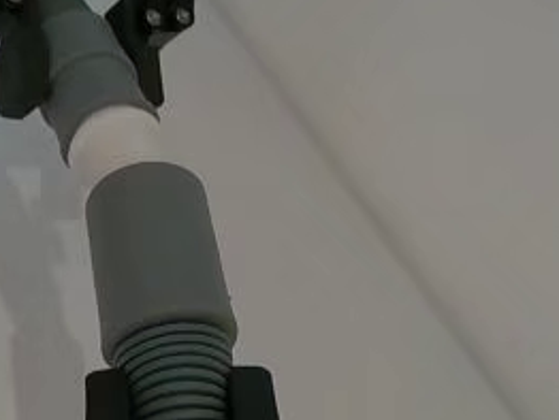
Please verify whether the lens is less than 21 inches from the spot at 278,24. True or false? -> false
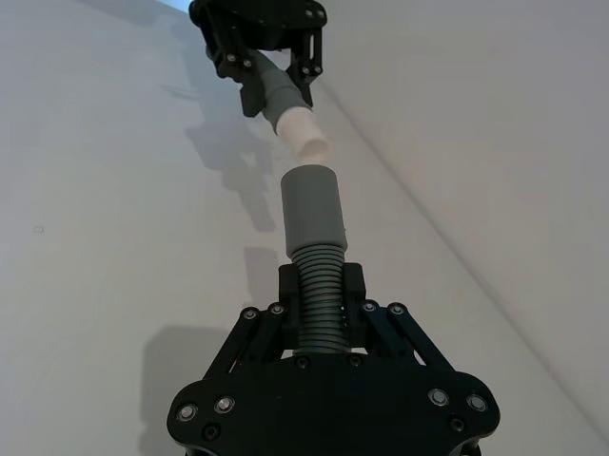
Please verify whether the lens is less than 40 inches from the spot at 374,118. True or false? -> true
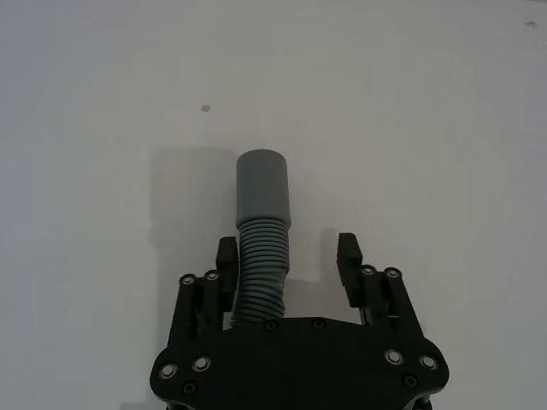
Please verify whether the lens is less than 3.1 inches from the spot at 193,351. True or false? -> false
